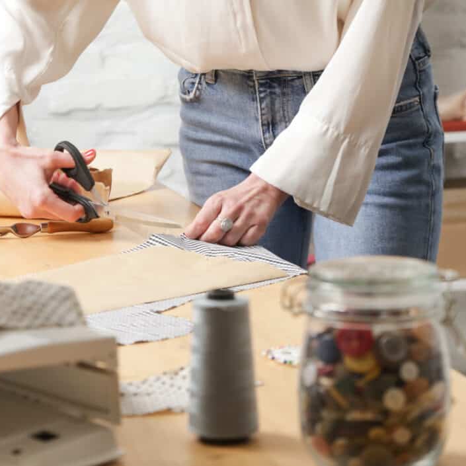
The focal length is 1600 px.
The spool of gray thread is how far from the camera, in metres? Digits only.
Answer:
1.28
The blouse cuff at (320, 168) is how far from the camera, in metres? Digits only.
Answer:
1.97
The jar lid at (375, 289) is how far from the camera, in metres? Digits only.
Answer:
1.20
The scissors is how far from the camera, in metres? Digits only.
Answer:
2.05
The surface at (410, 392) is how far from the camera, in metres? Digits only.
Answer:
1.19
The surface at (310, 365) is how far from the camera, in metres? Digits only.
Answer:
1.22
